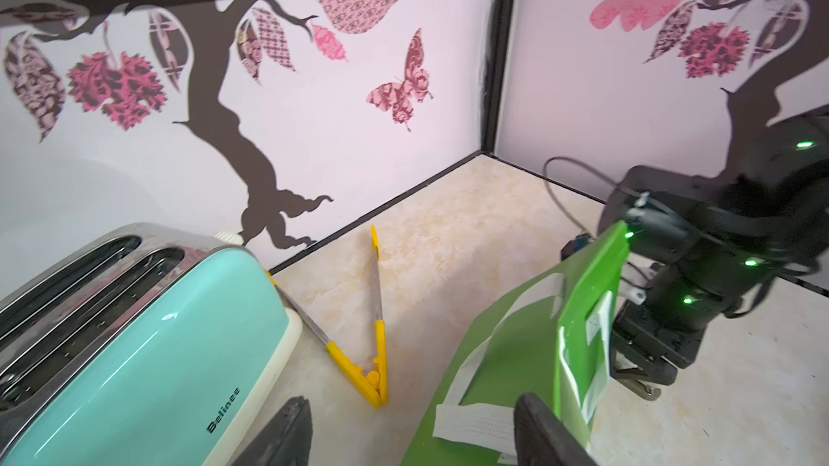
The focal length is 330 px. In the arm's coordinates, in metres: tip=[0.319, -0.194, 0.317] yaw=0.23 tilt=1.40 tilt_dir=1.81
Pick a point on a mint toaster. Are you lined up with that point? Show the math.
Mint toaster: pixel (105, 385)
Going straight down, the gripper lands: below the image
Offset right in the image ≈ -0.230 m
Offset up in the image ≈ 0.083 m
Image right, in the arm's axes = (cos(yaw), sin(yaw)) = (cos(0.23), sin(0.23)) = (0.974, 0.228)
Image up, in the arm's axes = (-sin(yaw), cos(yaw)) = (-0.228, 0.974)
Move = offset right * image right + offset up * image up = -0.230 * (0.974, 0.228) + 0.083 * (-0.228, 0.974) = (-0.243, 0.028) m
Goal = tip + move = (0.319, -0.194) + (-0.243, 0.028) = (0.076, -0.166) m
Length of the move = sqrt((-0.243)^2 + 0.028^2) = 0.245 m
Lined up (within 0.02 m)? 0.245 >= 0.02, so no
